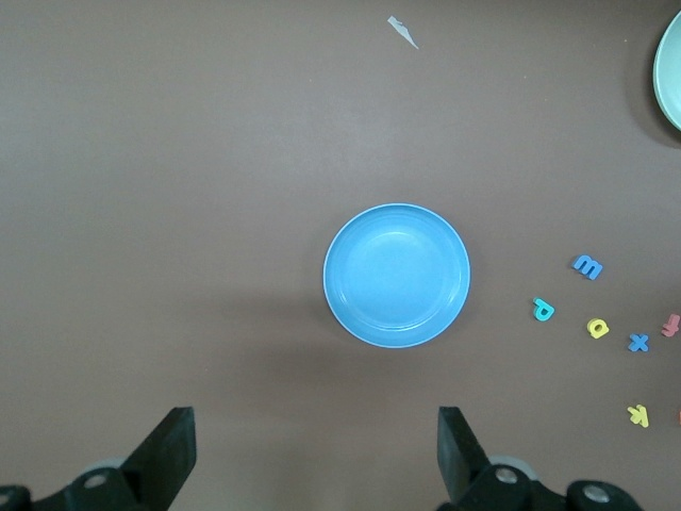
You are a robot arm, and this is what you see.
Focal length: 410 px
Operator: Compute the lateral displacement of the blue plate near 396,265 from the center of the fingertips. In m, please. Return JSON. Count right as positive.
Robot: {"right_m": 0.082}
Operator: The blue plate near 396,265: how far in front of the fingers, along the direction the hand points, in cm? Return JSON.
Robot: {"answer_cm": 41.0}
